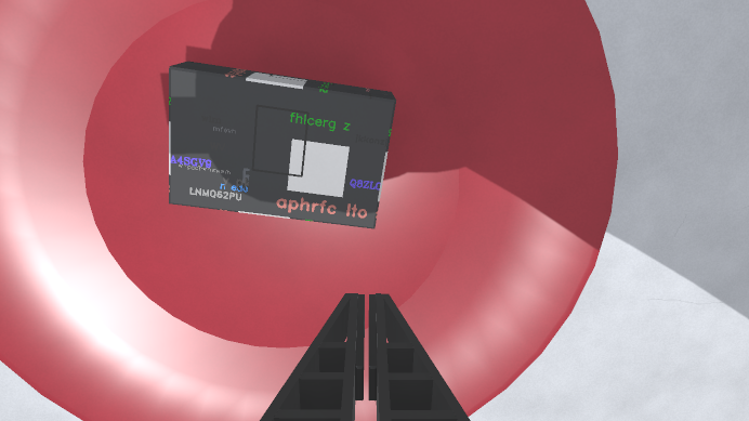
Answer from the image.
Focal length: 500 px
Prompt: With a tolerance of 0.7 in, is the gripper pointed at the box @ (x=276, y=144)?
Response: no

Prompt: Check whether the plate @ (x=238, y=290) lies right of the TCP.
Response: no

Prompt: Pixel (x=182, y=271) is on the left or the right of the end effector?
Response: left

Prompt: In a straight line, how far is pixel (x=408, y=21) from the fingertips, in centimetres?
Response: about 10.2 cm

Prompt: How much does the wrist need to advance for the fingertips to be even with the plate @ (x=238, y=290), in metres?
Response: about 0.075 m

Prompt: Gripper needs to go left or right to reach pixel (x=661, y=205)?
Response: right

